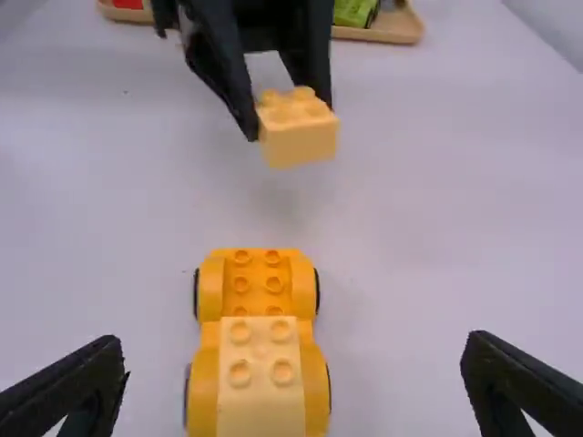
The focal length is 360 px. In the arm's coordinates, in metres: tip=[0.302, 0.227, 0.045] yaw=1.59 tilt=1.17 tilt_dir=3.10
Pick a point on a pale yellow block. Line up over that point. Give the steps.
Pale yellow block: pixel (260, 401)
Going straight down, the gripper lands at: (279, 402)
Error right in the picture ≈ -0.007 m
Error up in the picture ≈ 0.000 m
Picture right, in the arm's axes = (cos(yaw), sin(yaw)) = (cos(1.59), sin(1.59)) = (-0.019, 1.000)
Picture up, in the arm's axes = (-sin(yaw), cos(yaw)) = (-1.000, -0.019)
Move = error right × picture right + error up × picture up = -0.007 × (-0.019, 1.000) + 0.000 × (-1.000, -0.019) = (0.000, -0.007) m
Goal = tip + move = (0.302, 0.227) + (0.000, -0.007) = (0.302, 0.220) m
Length of the move = √(0.000² + (-0.007)²) = 0.007 m
Lined up to begin with (within 0.02 m)? 0.007 < 0.02, so yes
